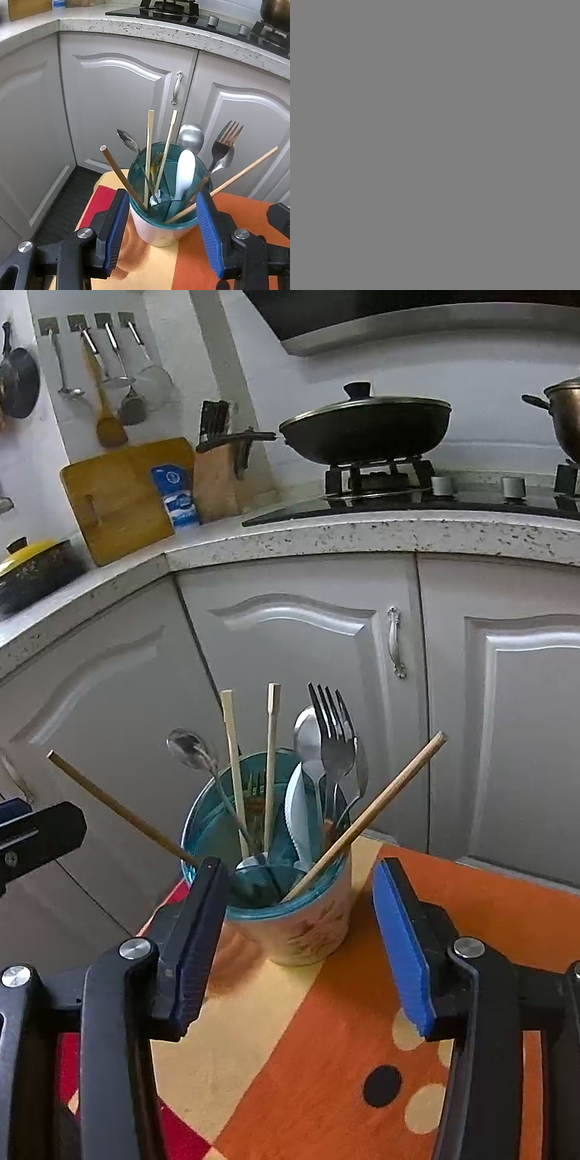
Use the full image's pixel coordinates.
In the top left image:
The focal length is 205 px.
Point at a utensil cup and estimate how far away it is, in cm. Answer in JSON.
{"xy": [165, 195], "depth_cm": 30.7}
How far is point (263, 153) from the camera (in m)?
0.658
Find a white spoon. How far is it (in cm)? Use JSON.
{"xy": [186, 170], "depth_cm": 28.0}
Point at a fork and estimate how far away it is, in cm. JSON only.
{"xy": [225, 142], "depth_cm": 25.2}
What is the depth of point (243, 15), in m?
0.811
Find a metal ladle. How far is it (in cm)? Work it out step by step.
Location: (191, 136)
Edge pixels: (179, 133), (203, 143)
Size in the image = sqrt((203 - 179)^2 + (143 - 133)^2) = 26 px
Actual size: about 3.9 cm
Distance = focal length * actual size / size in the image = 205 * 3.9 / 26 = 30.8 cm
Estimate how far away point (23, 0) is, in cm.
51.7
